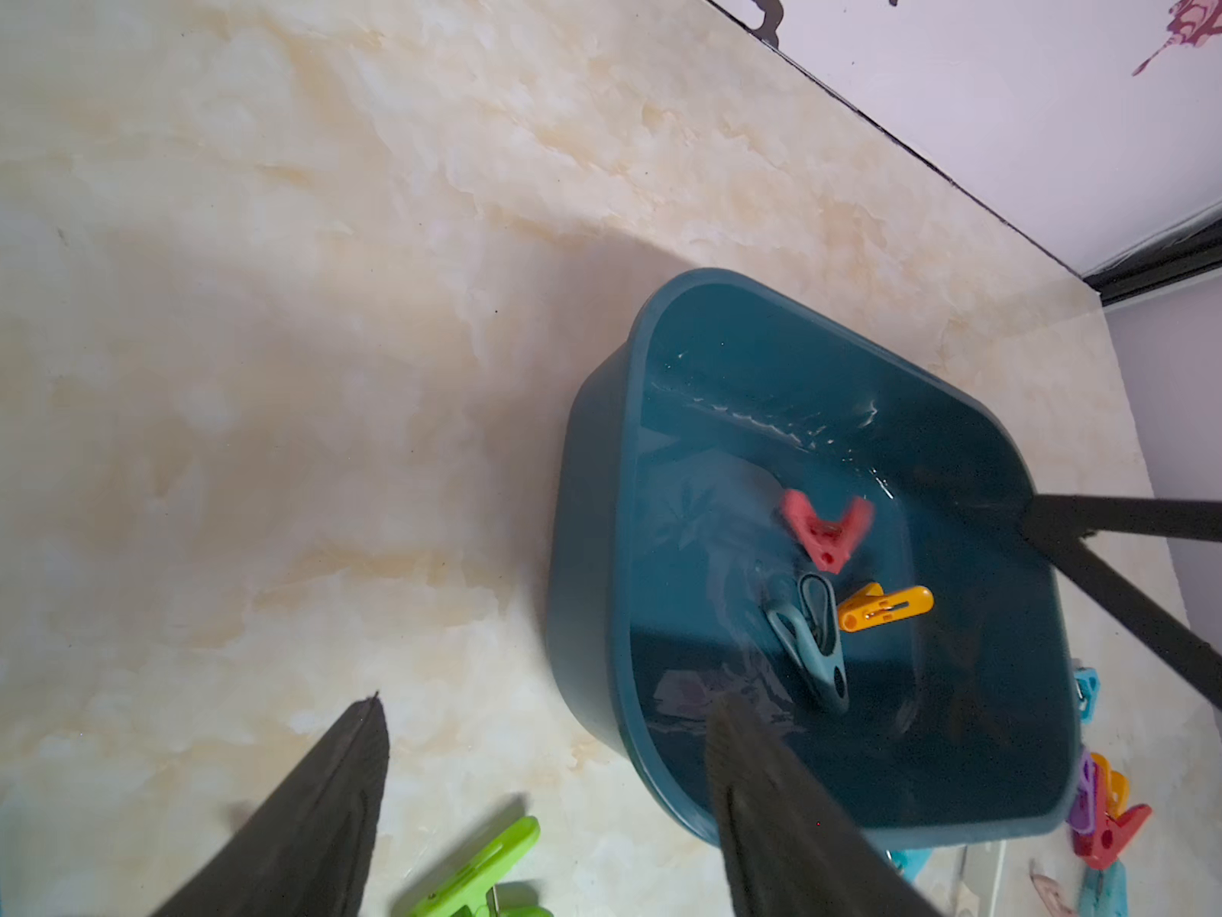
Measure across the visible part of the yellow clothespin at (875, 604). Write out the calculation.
Physical span ≈ 4.7 cm
Edges: (838, 614), (928, 590)
Apparent span = √((928 - 838)² + (614 - 590)²) = 93 px
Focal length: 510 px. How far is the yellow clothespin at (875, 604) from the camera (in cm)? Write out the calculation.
Depth = focal length · physical span / apparent span = 510 · 4.7 / 93 = 25.8 cm
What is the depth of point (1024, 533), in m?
0.174
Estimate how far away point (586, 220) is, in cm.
24.1
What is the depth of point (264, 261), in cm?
17.1
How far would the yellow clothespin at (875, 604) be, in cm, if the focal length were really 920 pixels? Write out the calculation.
Depth = focal length · physical span / apparent span = 920 · 4.7 / 93 = 46.5 cm
